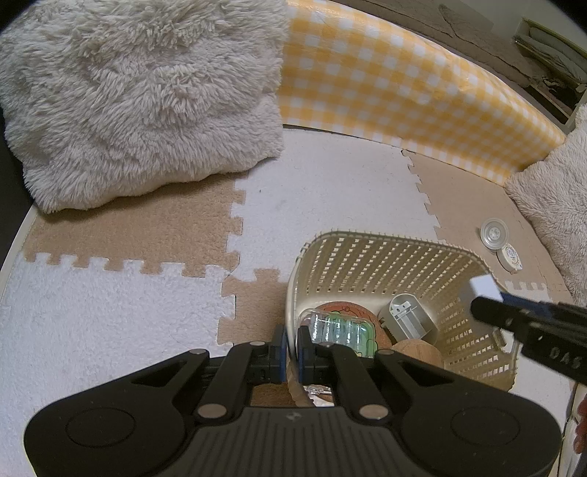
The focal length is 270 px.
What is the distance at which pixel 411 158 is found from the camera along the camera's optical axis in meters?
0.45

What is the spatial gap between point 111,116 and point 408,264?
0.31 m

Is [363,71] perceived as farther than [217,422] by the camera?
Yes

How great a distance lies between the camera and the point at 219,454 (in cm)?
4.5

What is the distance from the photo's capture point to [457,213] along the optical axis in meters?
0.40

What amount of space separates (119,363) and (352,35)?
48.1 centimetres

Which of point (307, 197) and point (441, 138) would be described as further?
point (441, 138)

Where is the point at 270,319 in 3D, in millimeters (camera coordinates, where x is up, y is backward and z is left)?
(-50, -255, 21)

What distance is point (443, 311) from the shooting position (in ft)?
0.83

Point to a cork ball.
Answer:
(418, 350)

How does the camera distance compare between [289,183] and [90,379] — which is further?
[289,183]

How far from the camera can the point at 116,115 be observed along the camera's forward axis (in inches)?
7.53

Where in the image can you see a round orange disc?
[352, 306]

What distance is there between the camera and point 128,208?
0.29 metres

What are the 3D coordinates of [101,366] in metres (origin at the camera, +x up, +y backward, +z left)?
(-0.092, -0.197, 0.177)

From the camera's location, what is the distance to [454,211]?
0.40 m

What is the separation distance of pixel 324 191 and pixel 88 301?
0.32m

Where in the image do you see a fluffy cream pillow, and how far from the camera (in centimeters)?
[139,92], 19.0 centimeters

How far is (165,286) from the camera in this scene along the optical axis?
251 mm

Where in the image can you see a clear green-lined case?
(341, 328)

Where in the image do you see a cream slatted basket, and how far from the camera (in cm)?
(371,253), 21.8 cm

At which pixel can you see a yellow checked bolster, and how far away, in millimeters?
(404, 92), 346 millimeters

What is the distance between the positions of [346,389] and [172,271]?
0.781 feet
